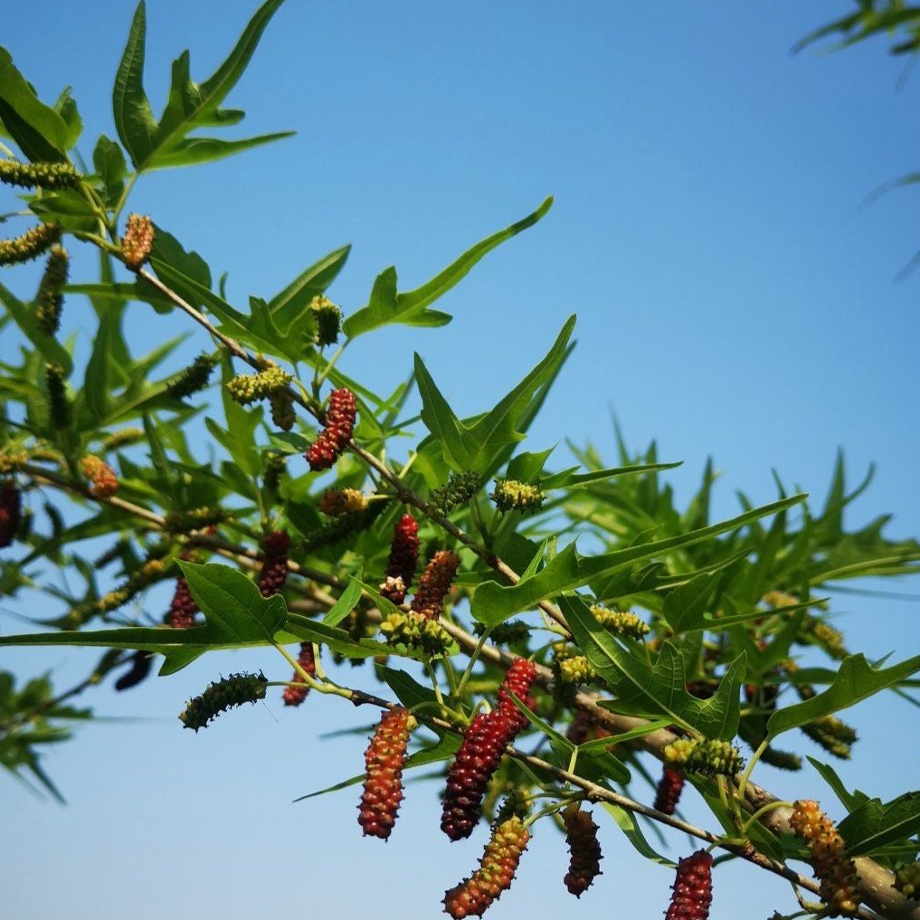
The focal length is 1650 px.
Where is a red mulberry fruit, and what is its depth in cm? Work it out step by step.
Pixel: (384, 772)
Edge pixels: (374, 834), (396, 706)
Size in the image = √((396 − 374)² + (834 − 706)²) = 130 px
Physical size ≈ 2.8 cm
Depth = focal length × physical size / size in the image = 1650 × 2.8 / 130 = 35.5 cm
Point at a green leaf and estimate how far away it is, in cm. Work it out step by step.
Pixel: (590, 568)
Edge pixels: (471, 608), (803, 496)
Size in the image = √((803 − 471)² + (608 − 496)²) = 350 px
Physical size ≈ 8.1 cm
Depth = focal length × physical size / size in the image = 1650 × 8.1 / 350 = 38.2 cm
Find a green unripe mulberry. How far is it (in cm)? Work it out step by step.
Pixel: (224, 697)
Edge pixels: (181, 719), (266, 677)
Size in the image = √((266 − 181)² + (719 − 677)²) = 95 px
Physical size ≈ 2.2 cm
Depth = focal length × physical size / size in the image = 1650 × 2.2 / 95 = 38.2 cm
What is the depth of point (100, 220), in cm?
47.6
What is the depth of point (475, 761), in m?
0.361
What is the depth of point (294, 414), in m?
0.475
